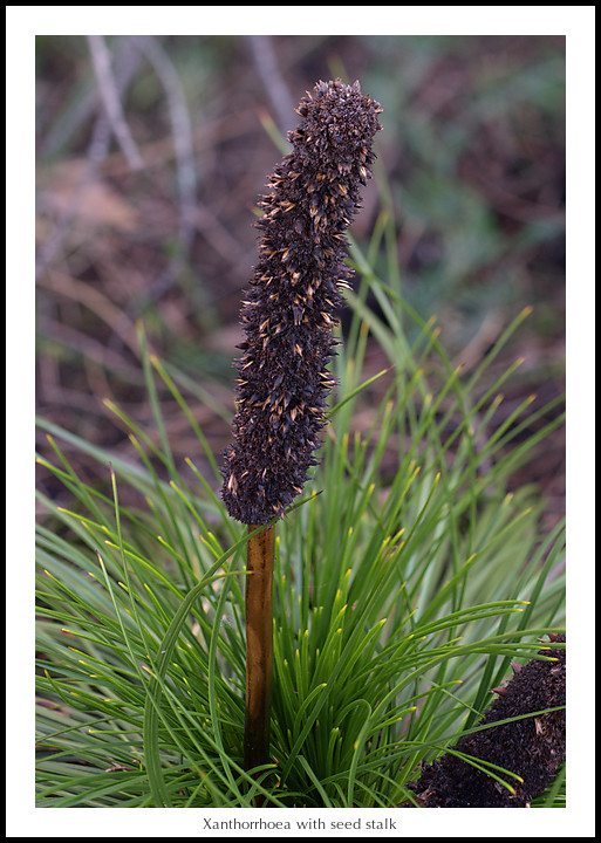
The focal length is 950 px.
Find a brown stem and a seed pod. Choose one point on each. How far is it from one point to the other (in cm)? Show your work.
Brown stem: at (258, 646), depth ~ 65.7 cm
Seed pod: at (295, 301), depth ~ 56.8 cm
Difference across the image ~ 22.8 cm
Depth difference = 65.7 - 56.8 = 8.9 cm
Distance = sqrt(difference across the image**2 + depth difference**2) = sqrt(22.8**2 + 8.9**2) = 24.5 cm
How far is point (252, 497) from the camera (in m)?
0.610
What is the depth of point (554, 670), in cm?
61.5
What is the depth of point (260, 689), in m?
0.665
